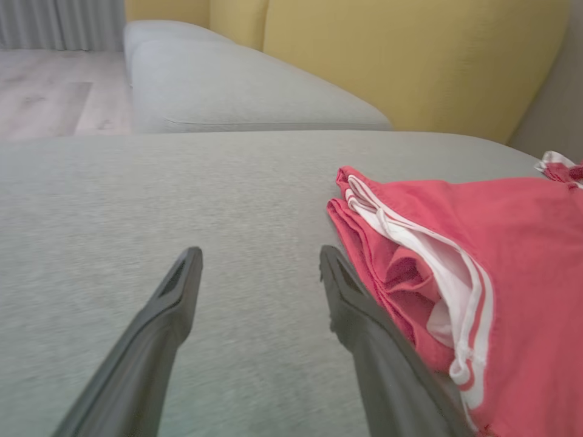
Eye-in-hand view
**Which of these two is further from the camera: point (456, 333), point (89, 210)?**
point (89, 210)

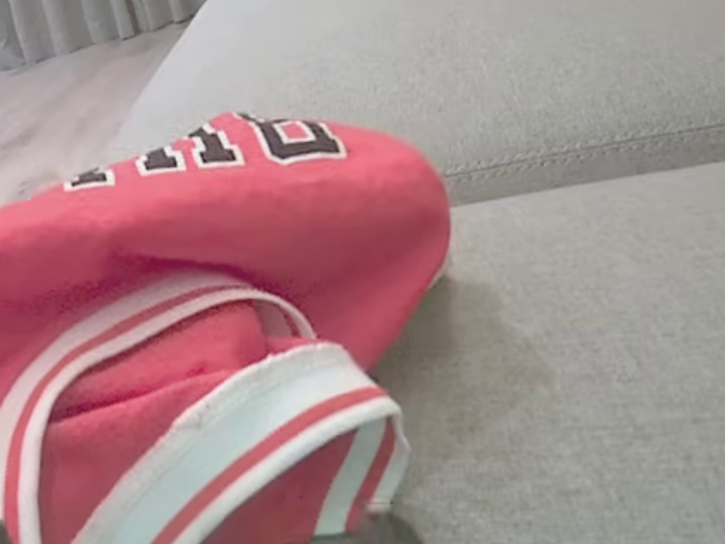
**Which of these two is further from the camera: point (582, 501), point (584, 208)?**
point (584, 208)

